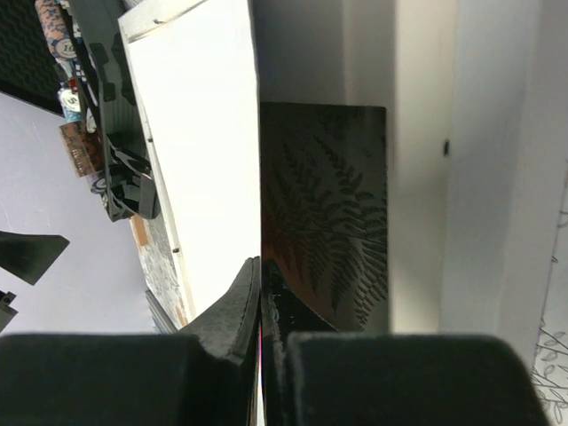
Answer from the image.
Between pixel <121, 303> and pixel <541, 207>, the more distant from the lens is pixel <121, 303>.
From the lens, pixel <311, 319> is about 8.6 centimetres away.
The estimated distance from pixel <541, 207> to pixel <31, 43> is 66.4 centimetres.
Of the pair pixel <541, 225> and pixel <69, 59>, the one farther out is pixel <69, 59>.
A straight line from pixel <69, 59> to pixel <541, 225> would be 50.5 centimetres long.
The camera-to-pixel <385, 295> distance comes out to 17.9 centimetres.
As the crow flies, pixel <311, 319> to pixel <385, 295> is 10.3 centimetres.
